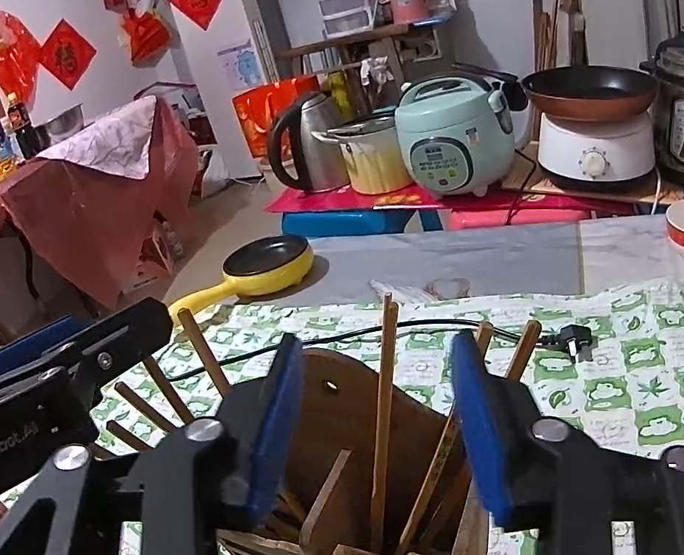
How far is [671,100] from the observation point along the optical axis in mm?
567

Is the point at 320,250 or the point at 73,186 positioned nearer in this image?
the point at 320,250

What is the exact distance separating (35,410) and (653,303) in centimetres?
52.8

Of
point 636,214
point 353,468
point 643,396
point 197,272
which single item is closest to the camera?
point 353,468

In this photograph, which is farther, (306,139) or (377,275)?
(306,139)

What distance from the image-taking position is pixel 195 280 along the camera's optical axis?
1865mm

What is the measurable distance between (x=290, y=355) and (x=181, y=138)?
1981 millimetres

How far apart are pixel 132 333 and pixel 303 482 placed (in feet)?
0.504

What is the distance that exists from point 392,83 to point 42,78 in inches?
76.86

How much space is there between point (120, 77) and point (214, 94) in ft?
2.386

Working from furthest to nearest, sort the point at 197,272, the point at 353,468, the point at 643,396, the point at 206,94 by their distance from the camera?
the point at 206,94, the point at 197,272, the point at 643,396, the point at 353,468

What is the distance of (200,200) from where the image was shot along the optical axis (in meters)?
2.703

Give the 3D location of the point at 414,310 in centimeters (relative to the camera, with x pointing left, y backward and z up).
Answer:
(-8.9, -56.1, -4.2)

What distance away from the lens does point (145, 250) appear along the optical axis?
1.874 metres

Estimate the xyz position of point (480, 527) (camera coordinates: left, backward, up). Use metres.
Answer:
(-0.061, -0.181, -0.118)

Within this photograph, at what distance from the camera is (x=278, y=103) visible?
188.4 centimetres

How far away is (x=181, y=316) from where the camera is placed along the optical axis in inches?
9.27

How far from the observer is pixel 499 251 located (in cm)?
64.2

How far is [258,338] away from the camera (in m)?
0.584

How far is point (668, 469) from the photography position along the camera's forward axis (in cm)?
5.6

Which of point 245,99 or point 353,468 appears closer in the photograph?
point 353,468

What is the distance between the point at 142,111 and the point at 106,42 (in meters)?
1.213

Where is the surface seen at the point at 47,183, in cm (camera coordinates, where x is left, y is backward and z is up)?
(101.1, -127.9, 28.9)
